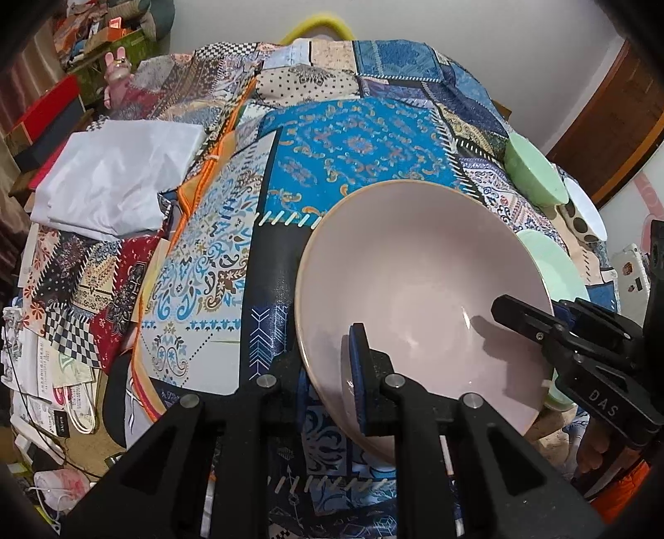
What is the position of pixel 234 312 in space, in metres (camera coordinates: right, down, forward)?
(-0.066, 0.030, 0.159)

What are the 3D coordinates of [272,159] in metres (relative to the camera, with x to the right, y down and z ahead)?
(-0.058, -0.105, 0.224)

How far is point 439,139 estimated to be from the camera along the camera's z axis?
0.974ft

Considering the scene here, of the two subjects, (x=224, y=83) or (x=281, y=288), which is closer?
(x=281, y=288)

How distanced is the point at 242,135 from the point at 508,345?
408mm

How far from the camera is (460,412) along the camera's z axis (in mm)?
60

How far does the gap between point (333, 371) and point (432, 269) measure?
0.323 feet

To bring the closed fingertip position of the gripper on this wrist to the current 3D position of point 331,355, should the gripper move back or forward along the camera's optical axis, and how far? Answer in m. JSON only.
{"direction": "back", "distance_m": 0.021}

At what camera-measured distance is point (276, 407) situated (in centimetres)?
6.9

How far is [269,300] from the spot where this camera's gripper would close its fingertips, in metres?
0.053

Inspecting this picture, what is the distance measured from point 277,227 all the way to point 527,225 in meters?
0.290

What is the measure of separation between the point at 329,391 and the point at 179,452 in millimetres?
60

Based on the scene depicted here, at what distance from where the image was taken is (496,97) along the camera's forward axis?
128.9cm

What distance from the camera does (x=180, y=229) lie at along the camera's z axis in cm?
28.6

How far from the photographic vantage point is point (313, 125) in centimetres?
25.8

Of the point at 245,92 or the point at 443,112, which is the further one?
the point at 245,92

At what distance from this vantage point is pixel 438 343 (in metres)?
0.145

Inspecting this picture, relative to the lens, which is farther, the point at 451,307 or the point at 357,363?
the point at 451,307

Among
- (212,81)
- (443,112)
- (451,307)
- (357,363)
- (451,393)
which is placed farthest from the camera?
(212,81)

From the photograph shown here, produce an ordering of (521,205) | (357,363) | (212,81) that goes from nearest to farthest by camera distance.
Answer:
(357,363)
(521,205)
(212,81)

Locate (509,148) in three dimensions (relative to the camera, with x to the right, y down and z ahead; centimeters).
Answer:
(26.4, -17.9, 28.4)

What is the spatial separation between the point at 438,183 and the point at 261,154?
7.70 inches

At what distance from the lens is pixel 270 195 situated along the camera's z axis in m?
0.201

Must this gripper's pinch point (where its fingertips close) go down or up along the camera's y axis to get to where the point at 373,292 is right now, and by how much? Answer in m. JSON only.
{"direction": "up", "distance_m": 0.021}

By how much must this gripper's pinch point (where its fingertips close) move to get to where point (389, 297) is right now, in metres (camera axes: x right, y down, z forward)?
(0.034, -0.017, 0.022)

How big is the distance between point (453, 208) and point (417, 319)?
7.6 cm

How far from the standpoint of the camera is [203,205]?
0.246 metres
